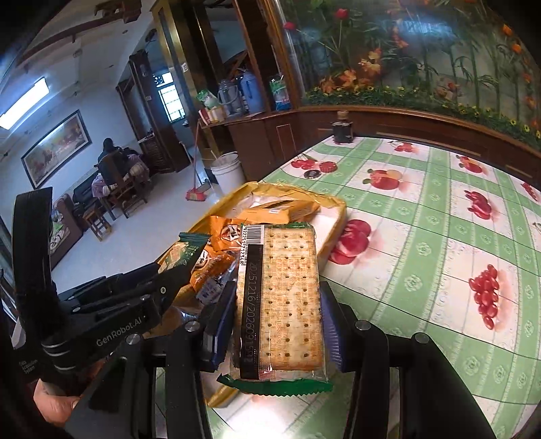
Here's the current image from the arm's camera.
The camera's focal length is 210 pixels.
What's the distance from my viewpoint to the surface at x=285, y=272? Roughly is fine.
about 12 cm
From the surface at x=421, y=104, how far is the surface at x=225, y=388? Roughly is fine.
about 137 cm
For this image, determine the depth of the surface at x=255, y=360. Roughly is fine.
about 9 cm
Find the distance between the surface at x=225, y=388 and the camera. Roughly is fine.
about 14 cm
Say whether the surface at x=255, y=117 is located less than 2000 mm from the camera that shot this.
yes
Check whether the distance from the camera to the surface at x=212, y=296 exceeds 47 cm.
no
